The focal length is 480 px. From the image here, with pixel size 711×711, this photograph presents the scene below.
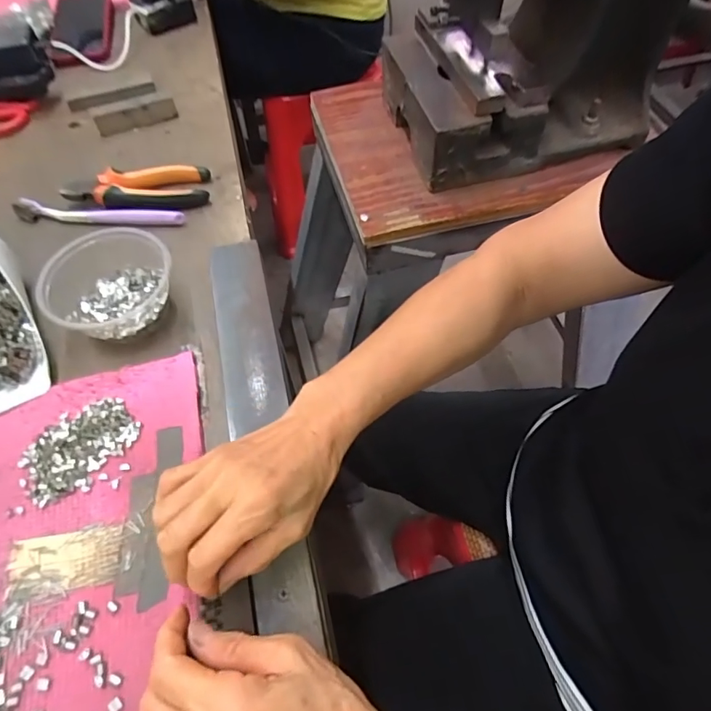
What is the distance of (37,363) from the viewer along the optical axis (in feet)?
1.31

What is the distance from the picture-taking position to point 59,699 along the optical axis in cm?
28.2

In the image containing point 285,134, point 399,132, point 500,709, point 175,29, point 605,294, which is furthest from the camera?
point 285,134

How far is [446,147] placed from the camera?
519 millimetres

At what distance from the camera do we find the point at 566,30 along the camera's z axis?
52.5cm

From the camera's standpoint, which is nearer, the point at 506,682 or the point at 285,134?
the point at 506,682

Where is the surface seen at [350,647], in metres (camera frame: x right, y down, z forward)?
(-0.006, 0.310, 0.512)

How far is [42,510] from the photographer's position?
34.1 cm

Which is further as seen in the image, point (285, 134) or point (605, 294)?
point (285, 134)

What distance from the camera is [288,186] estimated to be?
1.30 m

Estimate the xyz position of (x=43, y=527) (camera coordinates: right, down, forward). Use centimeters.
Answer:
(-21.7, 12.0, 33.6)

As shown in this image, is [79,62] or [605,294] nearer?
[605,294]

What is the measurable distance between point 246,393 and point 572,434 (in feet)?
0.86

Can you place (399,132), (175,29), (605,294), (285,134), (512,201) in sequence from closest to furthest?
(605,294) < (512,201) < (399,132) < (175,29) < (285,134)

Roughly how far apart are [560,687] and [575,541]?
139mm

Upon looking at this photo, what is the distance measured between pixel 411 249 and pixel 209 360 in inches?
10.91

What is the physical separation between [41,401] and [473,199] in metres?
0.48

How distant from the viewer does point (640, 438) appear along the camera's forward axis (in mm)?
287

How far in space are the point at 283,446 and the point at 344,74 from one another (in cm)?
111.7

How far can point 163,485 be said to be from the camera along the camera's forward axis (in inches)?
11.78

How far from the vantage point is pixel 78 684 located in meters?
0.28

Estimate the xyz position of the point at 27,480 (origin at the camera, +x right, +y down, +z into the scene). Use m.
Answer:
(-0.239, 0.091, 0.352)
